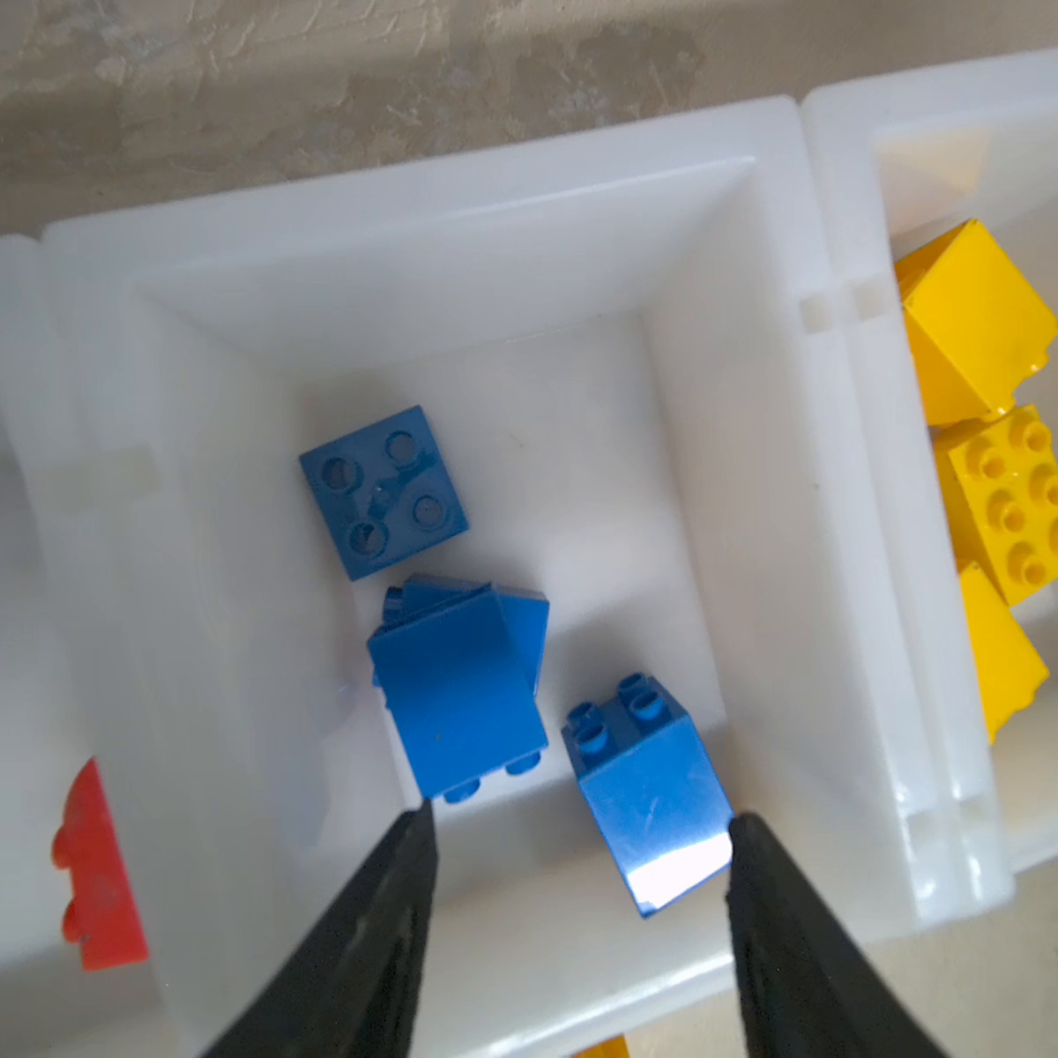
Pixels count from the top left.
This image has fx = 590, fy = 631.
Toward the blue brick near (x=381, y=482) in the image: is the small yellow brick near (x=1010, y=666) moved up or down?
up

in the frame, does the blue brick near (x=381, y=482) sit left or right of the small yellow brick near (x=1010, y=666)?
left

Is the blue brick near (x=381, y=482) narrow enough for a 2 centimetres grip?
no

